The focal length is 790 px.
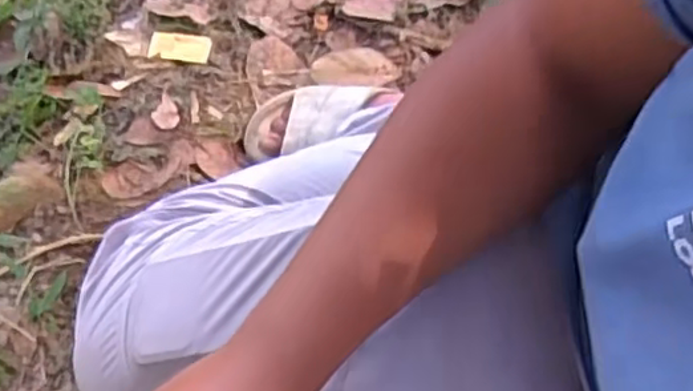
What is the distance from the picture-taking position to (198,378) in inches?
16.11

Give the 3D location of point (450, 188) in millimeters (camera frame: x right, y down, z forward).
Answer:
(53, -4, 420)

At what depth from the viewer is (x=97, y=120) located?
0.987m

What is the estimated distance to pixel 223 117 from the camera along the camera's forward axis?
3.297 feet

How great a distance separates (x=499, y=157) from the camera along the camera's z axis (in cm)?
42.9

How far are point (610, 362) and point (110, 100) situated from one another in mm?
769

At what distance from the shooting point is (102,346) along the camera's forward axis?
573 millimetres

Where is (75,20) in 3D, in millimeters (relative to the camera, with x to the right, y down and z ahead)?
(-392, -254, 1109)

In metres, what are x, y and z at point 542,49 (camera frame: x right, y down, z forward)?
(0.094, -0.071, 0.405)

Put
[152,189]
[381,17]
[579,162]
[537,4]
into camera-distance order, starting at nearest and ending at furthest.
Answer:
[537,4], [579,162], [152,189], [381,17]

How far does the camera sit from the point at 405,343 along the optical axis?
1.589 ft

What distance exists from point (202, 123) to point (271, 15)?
0.621 ft

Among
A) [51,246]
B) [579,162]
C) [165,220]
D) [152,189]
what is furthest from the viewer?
[152,189]

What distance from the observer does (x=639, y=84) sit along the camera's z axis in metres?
0.421

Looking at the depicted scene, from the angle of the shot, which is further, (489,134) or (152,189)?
(152,189)

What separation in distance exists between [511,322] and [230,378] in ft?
0.572

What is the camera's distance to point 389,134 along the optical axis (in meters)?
0.425

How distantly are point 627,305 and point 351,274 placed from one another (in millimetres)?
128

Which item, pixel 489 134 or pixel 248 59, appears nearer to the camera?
pixel 489 134

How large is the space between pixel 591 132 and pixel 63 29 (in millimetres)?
878

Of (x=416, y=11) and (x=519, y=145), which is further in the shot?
(x=416, y=11)

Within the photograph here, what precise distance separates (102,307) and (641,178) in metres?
0.404

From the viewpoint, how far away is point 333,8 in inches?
42.80
